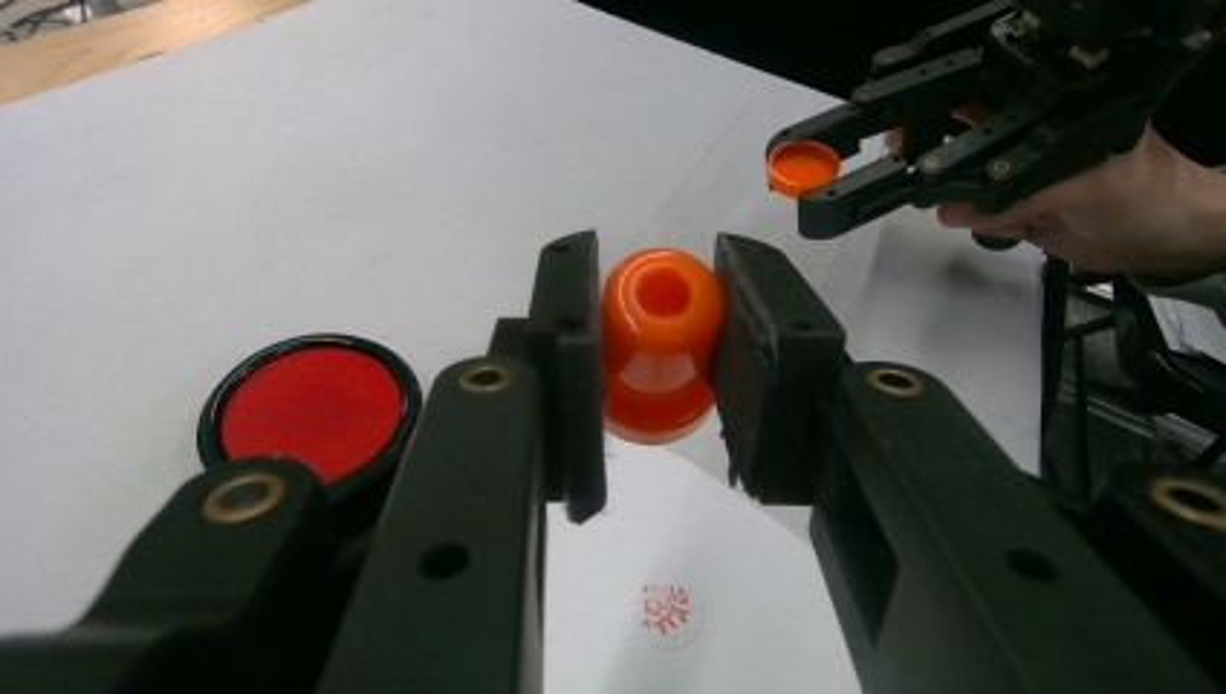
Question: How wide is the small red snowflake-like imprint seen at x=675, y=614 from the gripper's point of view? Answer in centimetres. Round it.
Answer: 2 cm

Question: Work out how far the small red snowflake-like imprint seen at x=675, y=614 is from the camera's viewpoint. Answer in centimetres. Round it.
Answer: 19 cm

